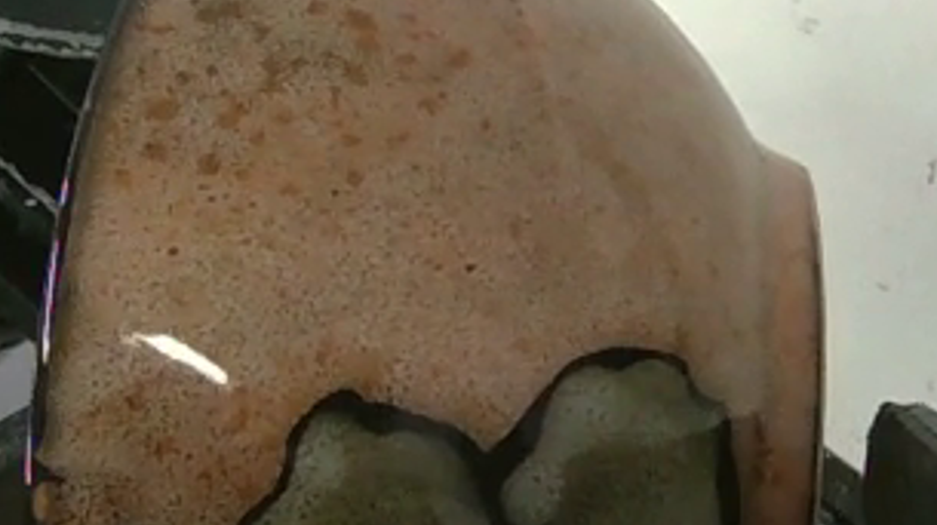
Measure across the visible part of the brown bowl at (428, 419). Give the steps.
Actual size ≈ 7.0 cm
Edge pixels: (38, 407), (814, 452)
Size in pixels = √((814 - 38)² + (452 - 407)²) = 777 px
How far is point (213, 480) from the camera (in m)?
0.105
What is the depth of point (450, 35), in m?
0.119
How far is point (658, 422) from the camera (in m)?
0.115
